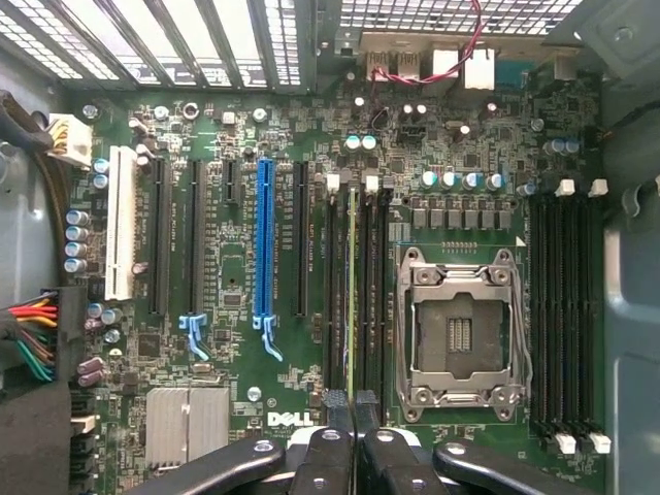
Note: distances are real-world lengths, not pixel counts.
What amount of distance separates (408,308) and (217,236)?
0.396 ft

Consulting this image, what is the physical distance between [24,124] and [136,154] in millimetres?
54

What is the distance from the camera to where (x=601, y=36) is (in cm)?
19.4

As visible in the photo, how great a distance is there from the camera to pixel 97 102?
239 mm

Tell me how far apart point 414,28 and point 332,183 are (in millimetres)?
90

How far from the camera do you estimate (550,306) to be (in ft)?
0.795

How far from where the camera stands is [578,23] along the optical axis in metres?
0.199

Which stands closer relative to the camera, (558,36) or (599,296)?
(558,36)

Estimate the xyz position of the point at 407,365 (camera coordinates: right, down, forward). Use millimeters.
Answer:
(46, 67, 238)

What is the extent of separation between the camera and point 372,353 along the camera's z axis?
23.7 cm

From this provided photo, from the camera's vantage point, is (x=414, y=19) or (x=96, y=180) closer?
(x=414, y=19)

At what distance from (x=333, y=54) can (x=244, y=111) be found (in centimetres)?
6.2

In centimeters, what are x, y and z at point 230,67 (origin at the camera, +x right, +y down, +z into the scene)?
(-5.3, -9.9, 21.5)

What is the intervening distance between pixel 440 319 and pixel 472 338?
0.074 feet

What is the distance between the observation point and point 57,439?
198mm

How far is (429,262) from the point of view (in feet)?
0.797

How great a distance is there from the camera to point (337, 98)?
245 mm

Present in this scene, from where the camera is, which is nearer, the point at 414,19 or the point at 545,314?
the point at 414,19

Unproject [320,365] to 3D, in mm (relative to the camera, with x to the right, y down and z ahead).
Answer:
(-5, 67, 238)

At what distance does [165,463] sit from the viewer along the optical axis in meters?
0.226

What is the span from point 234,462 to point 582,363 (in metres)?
0.237
